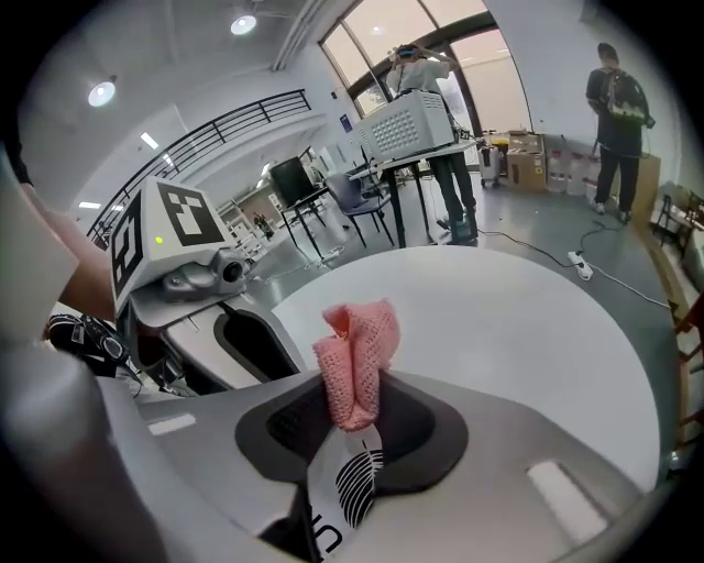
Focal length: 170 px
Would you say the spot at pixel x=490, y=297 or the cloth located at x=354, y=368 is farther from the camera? The spot at pixel x=490, y=297
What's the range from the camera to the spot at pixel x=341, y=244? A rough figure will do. About 87 inches
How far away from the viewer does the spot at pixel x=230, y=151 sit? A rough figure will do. About 99 inches
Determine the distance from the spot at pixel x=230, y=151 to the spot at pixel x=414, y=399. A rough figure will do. About 183 inches
